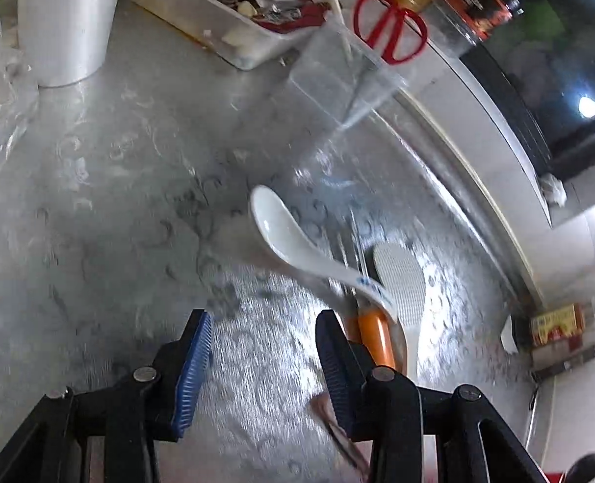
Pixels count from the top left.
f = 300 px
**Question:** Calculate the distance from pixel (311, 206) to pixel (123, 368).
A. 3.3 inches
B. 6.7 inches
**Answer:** B.

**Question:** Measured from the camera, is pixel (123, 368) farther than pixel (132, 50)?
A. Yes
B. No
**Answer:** B.

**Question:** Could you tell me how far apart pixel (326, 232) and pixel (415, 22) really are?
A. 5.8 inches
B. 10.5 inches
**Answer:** B.

